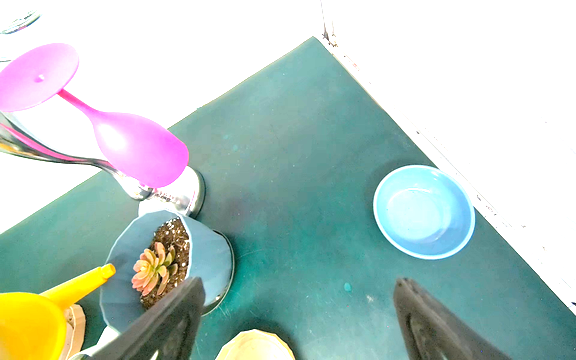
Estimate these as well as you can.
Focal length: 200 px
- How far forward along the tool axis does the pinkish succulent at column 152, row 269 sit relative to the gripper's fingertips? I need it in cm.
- 12.7 cm
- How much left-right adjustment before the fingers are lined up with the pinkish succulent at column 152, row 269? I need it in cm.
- left 19.1 cm
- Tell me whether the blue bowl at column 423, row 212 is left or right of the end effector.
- right
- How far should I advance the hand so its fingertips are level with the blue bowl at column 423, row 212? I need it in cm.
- 19.0 cm
